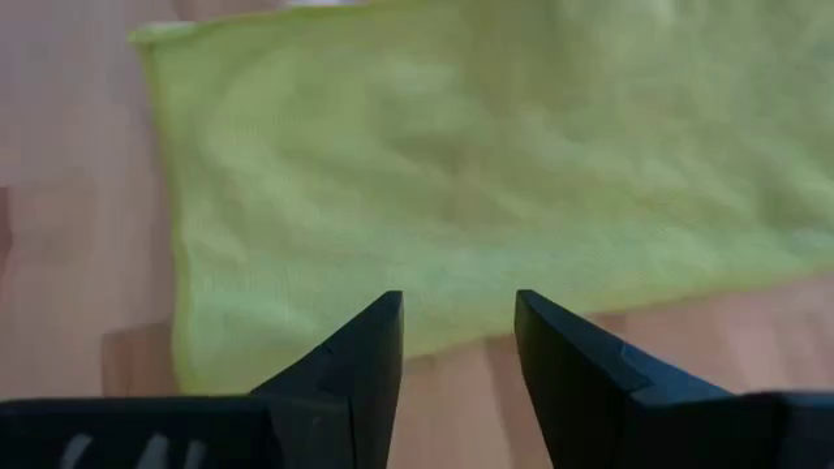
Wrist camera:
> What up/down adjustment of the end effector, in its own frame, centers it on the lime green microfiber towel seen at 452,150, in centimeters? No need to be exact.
up: 3
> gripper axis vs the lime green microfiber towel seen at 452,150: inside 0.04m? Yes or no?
yes
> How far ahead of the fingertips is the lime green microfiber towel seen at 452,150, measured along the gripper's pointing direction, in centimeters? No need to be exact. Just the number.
7
